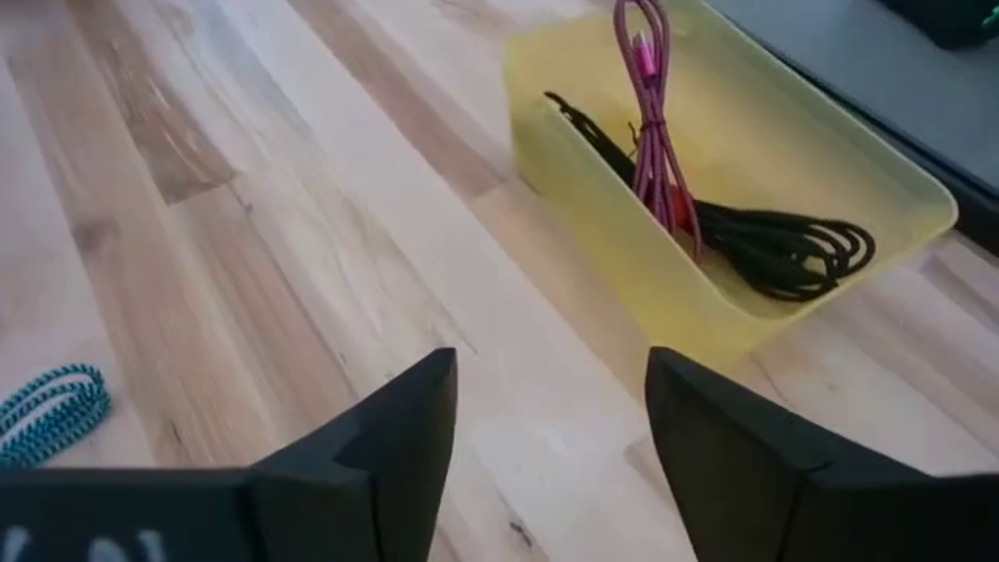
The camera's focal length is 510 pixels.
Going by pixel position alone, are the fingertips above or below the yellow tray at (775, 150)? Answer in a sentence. The fingertips appear below the yellow tray at (775, 150) in the 2D image.
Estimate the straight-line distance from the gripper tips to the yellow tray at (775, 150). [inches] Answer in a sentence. The fingertips are 9.3 in from the yellow tray.
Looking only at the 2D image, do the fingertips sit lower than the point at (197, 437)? No.
